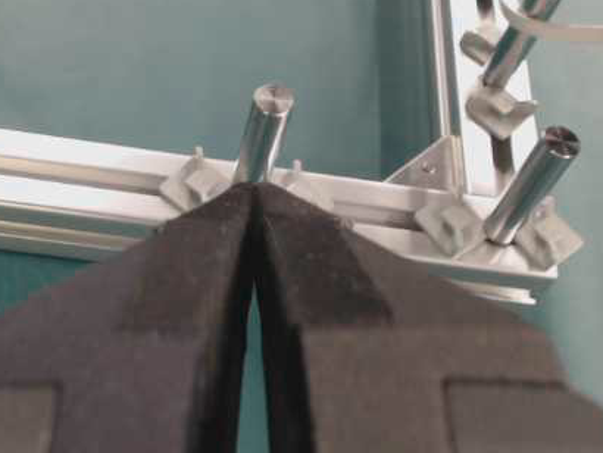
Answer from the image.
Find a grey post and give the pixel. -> (265,128)
